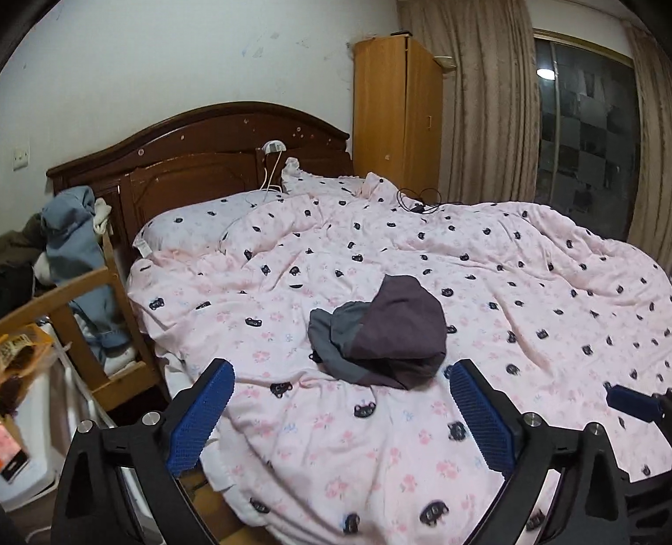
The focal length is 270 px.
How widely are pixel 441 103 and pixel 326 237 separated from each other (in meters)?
1.775

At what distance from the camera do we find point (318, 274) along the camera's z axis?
0.645 meters

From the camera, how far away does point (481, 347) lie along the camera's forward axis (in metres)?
0.418

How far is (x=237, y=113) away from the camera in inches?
40.93

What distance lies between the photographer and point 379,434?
0.263m

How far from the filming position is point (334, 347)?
410 millimetres

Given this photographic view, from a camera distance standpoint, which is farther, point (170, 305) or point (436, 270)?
point (436, 270)

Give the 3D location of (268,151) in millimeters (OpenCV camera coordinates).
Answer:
(-336, -607, 1215)

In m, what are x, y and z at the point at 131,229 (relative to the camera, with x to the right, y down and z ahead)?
(-0.768, -0.173, 0.787)

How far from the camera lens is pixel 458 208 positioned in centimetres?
99.2

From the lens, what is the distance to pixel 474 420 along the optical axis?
0.080 meters

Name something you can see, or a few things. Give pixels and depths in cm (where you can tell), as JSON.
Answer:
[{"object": "dark wooden headboard", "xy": [198, 166], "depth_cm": 96.2}, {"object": "pink cat-print duvet", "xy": [535, 297], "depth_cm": 57.9}, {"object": "wooden wardrobe", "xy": [399, 113], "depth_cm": 144.3}, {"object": "wooden chair", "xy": [66, 327]}, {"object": "cable", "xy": [419, 201]}]

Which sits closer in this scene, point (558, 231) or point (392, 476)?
point (392, 476)

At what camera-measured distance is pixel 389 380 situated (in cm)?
34.5

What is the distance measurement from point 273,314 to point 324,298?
4.67 inches

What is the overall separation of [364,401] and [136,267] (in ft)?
2.180

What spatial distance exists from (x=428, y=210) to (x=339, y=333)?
0.889 metres

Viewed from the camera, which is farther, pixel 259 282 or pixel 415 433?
pixel 259 282
